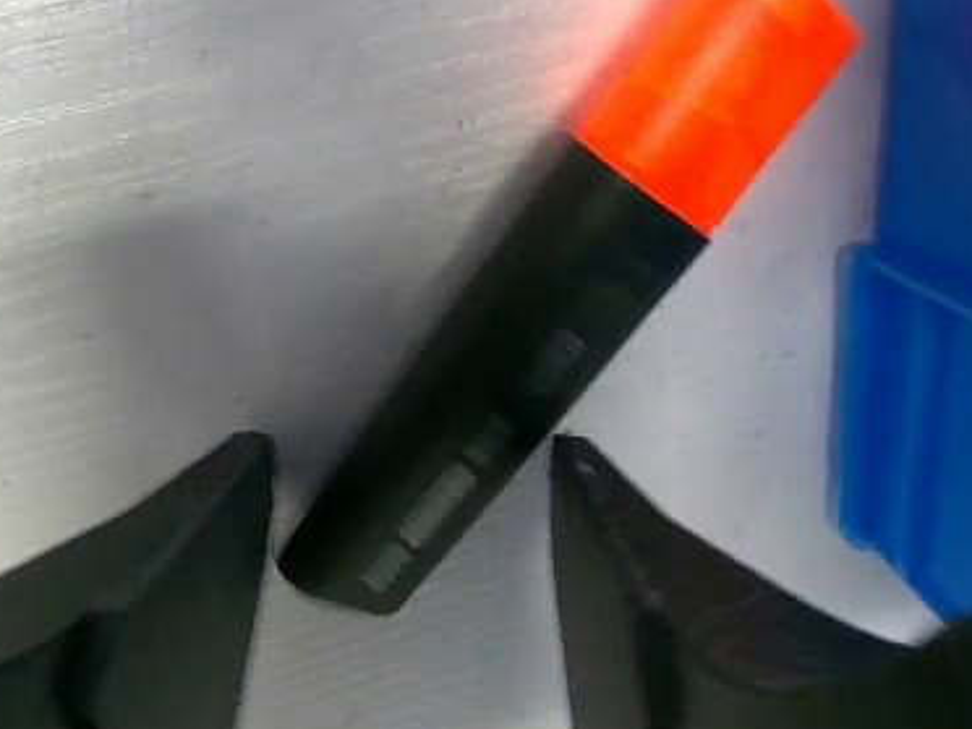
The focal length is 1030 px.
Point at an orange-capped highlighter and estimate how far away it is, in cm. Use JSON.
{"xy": [743, 40], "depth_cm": 12.3}
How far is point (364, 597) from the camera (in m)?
0.151
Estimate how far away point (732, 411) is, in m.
0.163
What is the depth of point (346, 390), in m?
0.150
